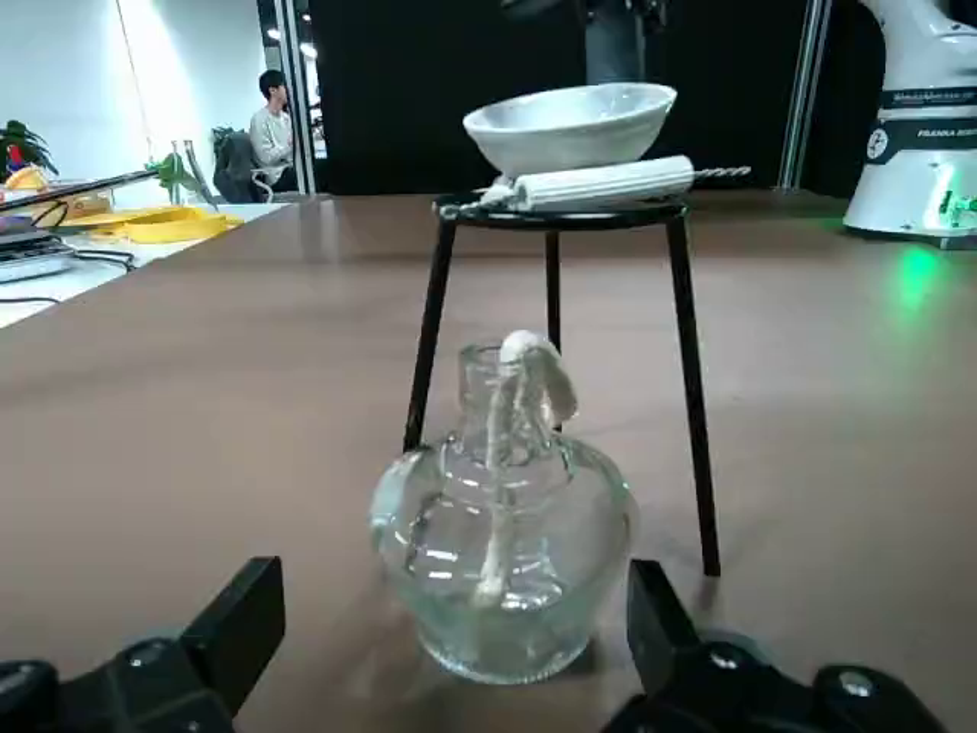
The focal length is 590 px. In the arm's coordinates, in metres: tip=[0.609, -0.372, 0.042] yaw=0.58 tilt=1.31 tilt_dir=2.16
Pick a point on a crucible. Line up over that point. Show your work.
Crucible: at (568, 136)
Where the gripper would land: (459, 567)
Gap right in the image: about 0.033 m
Gap up in the image: about 0.055 m
Image right, in the arm's axes = (cos(yaw), sin(yaw)) = (cos(0.58), sin(0.58)) = (0.836, 0.548)
Image up, in the arm's axes = (-sin(yaw), cos(yaw)) = (-0.548, 0.836)
Move = gap right * image right + gap up * image up = 0.033 * (0.836, 0.548) + 0.055 * (-0.548, 0.836) = (-0.003, 0.064) m
Goal = tip + move = (0.609, -0.372) + (-0.003, 0.064) = (0.606, -0.308) m
Length of the move = sqrt((-0.003)^2 + 0.064^2) = 0.064 m
Lined up before moving (within 0.02 m)? 0.064 >= 0.02, so no
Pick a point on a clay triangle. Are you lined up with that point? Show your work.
Clay triangle: at (603, 184)
Where the gripper would land: (459, 567)
Gap right in the image: about 0.043 m
Gap up in the image: about 0.054 m
Image right, in the arm's axes = (cos(yaw), sin(yaw)) = (cos(0.58), sin(0.58)) = (0.836, 0.548)
Image up, in the arm's axes = (-sin(yaw), cos(yaw)) = (-0.548, 0.836)
Move = gap right * image right + gap up * image up = 0.043 * (0.836, 0.548) + 0.054 * (-0.548, 0.836) = (0.006, 0.069) m
Goal = tip + move = (0.609, -0.372) + (0.006, 0.069) = (0.615, -0.303) m
Length of the move = sqrt(0.006^2 + 0.069^2) = 0.069 m
Lined up (within 0.02 m)? 0.069 >= 0.02, so no
